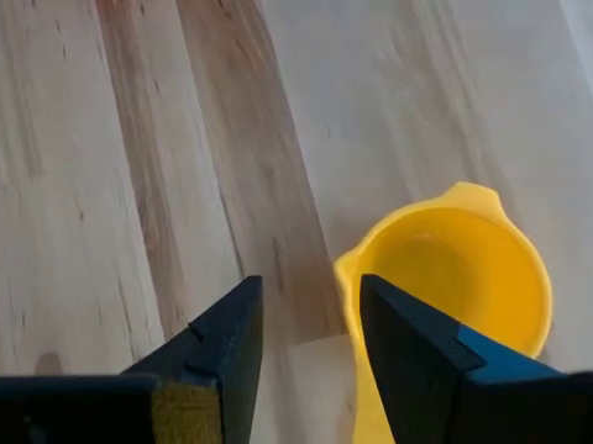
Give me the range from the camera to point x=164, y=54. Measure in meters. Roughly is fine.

0.21 meters

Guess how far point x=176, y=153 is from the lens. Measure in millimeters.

202 millimeters

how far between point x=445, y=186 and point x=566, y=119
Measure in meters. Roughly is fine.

0.06 meters

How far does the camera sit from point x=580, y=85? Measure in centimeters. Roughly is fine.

19 centimeters

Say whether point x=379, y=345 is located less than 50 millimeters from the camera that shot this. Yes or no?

No

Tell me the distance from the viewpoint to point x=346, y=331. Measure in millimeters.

188 millimeters

